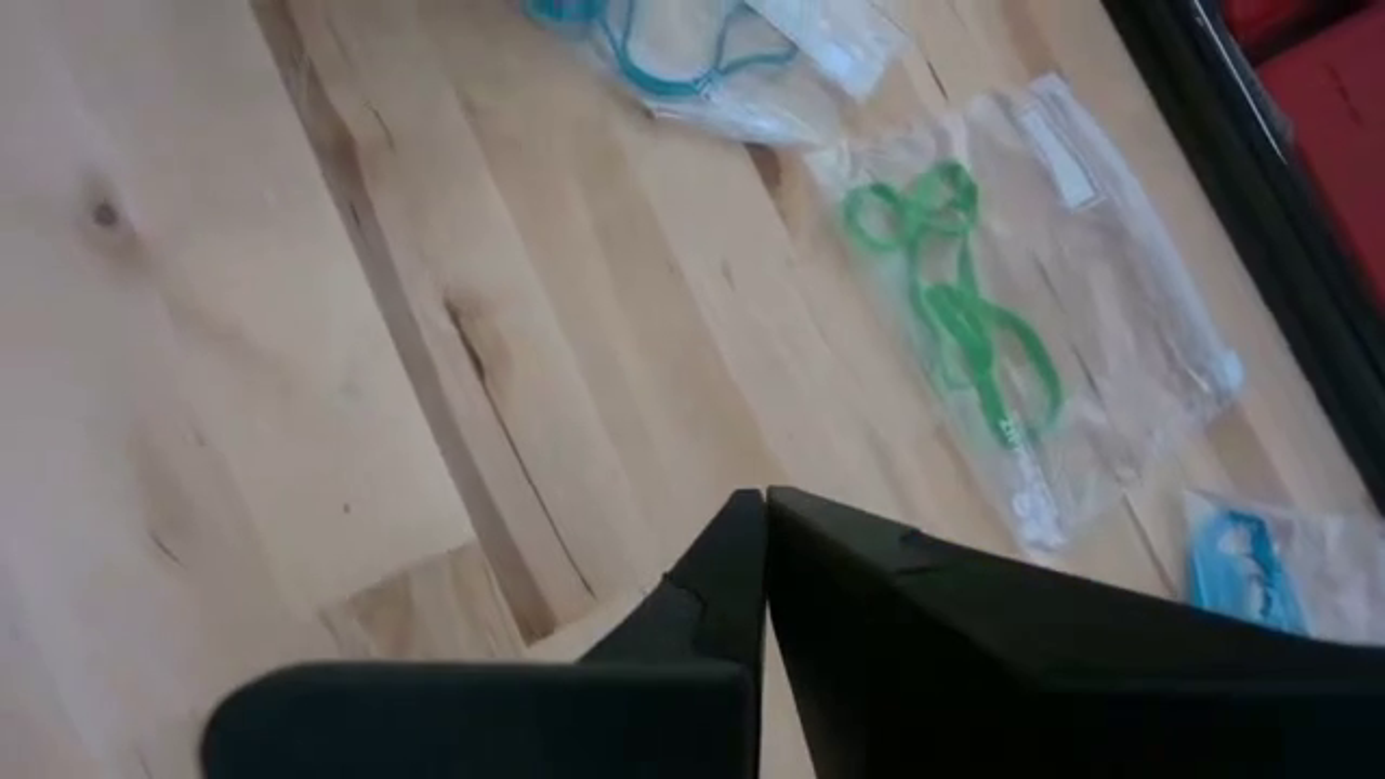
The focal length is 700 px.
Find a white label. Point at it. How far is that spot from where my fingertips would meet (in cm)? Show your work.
Where the fingertips would meet: pixel (763, 512), depth ≈ 10.9 cm
White label: pixel (1074, 185), depth ≈ 29.7 cm
Ahead = object depth - fingertip depth = 29.7 - 10.9 = 18.8 cm
Right of the fingertips ≈ 15.1 cm
Down from the fingertips ≈ -10.7 cm
Total distance = √(ahead² + right² + down²) = √(18.8² + 15.1² + (-10.7)²) = 26.4 cm
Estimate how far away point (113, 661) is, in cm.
15.3
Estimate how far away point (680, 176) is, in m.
0.233
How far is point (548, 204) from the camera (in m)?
0.215
